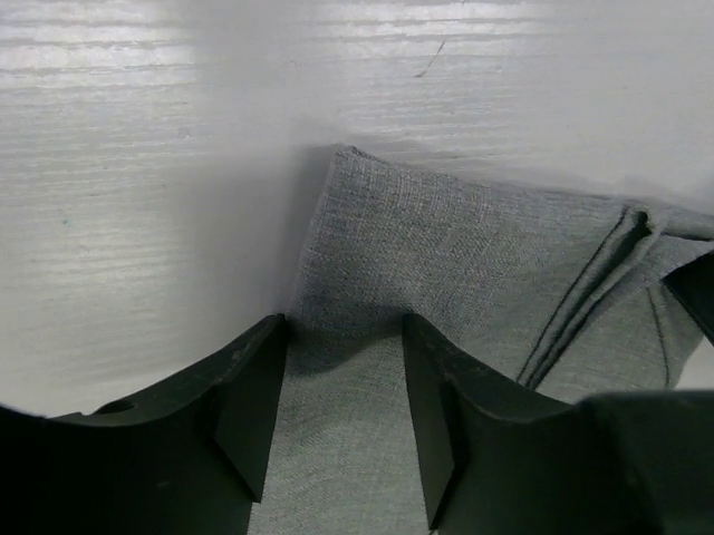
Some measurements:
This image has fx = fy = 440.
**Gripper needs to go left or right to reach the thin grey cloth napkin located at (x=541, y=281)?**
right

